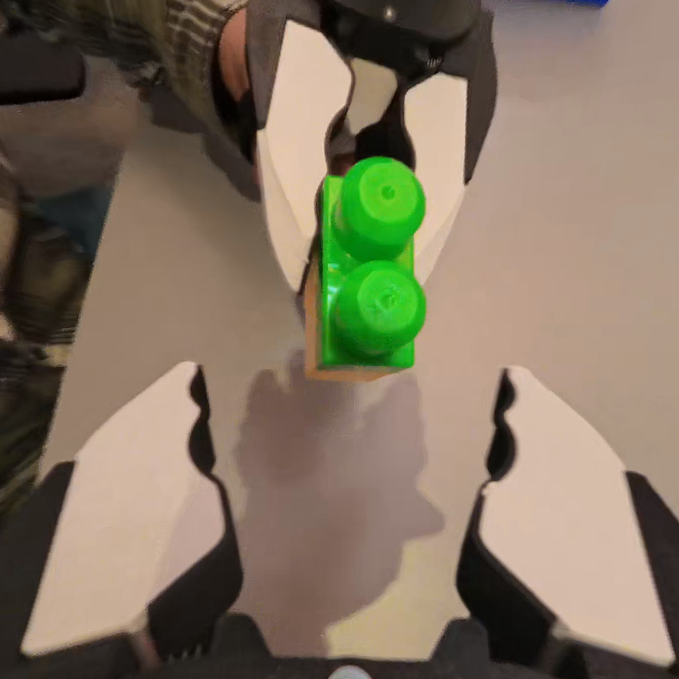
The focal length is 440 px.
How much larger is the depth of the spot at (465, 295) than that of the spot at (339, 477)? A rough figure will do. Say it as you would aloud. five centimetres
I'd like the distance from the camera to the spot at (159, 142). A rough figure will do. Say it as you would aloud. thirty-nine centimetres
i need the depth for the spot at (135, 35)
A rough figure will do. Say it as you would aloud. thirty-one centimetres
